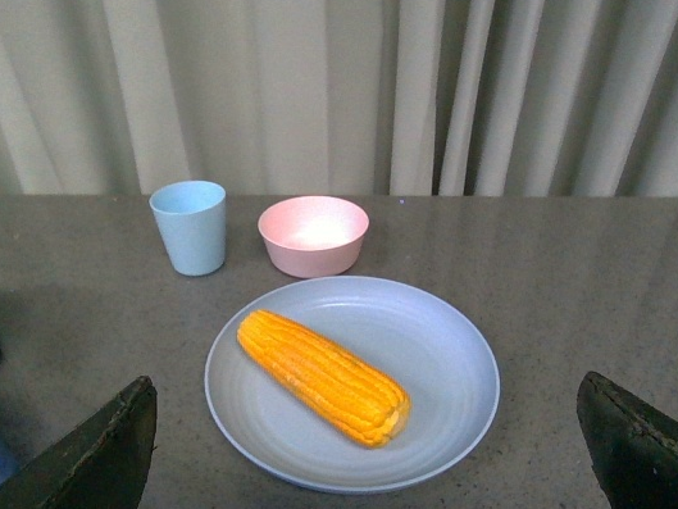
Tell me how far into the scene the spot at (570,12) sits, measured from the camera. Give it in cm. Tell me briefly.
59.8 centimeters.
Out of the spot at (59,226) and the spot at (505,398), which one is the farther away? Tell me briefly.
I think the spot at (59,226).
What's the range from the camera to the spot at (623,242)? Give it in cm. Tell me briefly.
63.2 centimeters.
